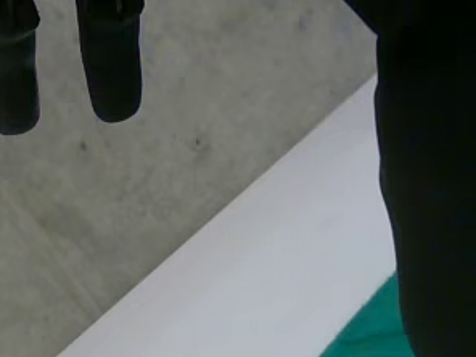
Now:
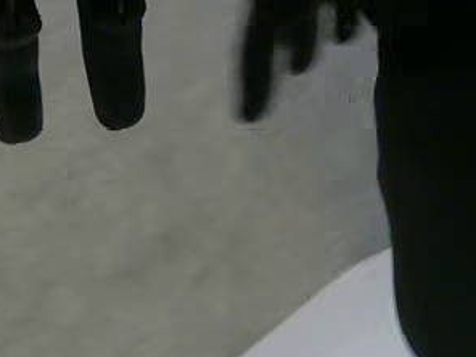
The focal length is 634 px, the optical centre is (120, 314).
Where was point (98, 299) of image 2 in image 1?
[203, 53]
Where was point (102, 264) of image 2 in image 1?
[204, 16]
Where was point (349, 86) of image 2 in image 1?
out of view
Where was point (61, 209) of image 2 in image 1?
out of view
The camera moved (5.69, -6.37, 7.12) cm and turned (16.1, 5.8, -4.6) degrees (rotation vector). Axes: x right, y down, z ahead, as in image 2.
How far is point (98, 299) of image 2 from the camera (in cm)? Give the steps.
In image 1: (203, 53)
Lens distortion: small
Without the rotation = (203, 53) rotated by (-16.1, -5.8, 4.6) degrees = (147, 250)
Parallax in x = 147 - 98 = 49 px
Pixels from centre = 147 - 120 = 27 px
Depth = (focal length · move right - pixels from centre · move ahead) / parallax = (634 · 5.69 - 27 · 7.12) / 49 = (3607.46 - 192.24) / 49 = 3415.22 / 49 = 69.7 cm
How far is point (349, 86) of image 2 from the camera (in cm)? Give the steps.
In image 1: out of view, so can't triangulate
Depth by eye ≈ 92.7 cm
